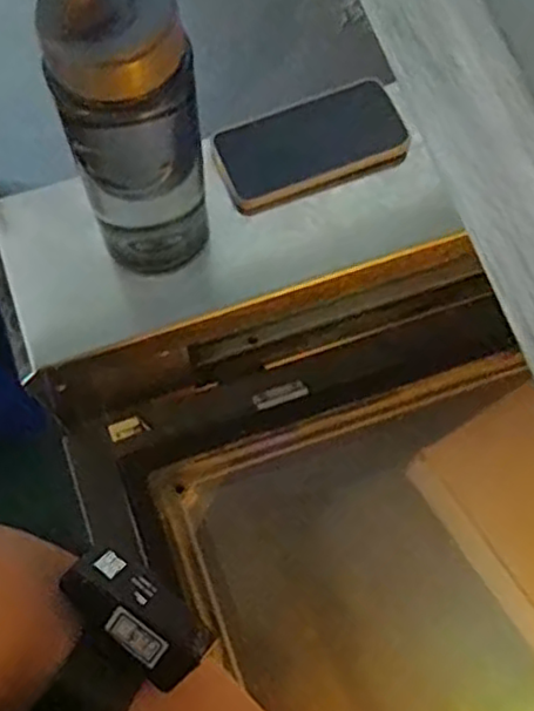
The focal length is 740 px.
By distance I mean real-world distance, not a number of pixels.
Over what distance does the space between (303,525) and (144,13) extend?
2.184 ft

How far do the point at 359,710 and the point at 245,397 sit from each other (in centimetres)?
43.7

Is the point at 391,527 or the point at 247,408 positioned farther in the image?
the point at 391,527

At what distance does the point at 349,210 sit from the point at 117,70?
274 mm

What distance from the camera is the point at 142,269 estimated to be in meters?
0.63

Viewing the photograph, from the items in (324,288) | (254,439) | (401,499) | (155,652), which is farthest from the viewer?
(401,499)

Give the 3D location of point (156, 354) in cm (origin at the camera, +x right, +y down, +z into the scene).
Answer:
(-9.6, 0.0, 64.6)

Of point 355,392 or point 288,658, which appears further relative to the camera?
point 288,658

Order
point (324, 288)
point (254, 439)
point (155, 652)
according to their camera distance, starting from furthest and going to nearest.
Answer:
point (254, 439) → point (324, 288) → point (155, 652)

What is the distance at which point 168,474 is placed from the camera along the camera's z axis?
2.252 feet

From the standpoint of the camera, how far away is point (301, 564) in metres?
0.94

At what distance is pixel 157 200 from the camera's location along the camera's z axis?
0.59 metres

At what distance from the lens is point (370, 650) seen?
2.939 ft

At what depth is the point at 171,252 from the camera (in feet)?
2.02

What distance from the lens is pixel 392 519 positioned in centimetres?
91.0

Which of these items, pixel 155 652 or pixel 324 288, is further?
pixel 324 288

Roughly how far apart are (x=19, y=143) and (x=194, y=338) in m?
0.97

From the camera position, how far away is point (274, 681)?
91.7 cm

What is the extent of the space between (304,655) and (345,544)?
0.481 feet

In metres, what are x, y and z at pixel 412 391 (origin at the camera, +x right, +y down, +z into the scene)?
(0.140, 0.035, 0.718)

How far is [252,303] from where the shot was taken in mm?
631

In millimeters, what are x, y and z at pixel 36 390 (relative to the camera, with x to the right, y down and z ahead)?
(-200, 30, 645)

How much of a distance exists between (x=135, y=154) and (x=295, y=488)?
51.1 centimetres
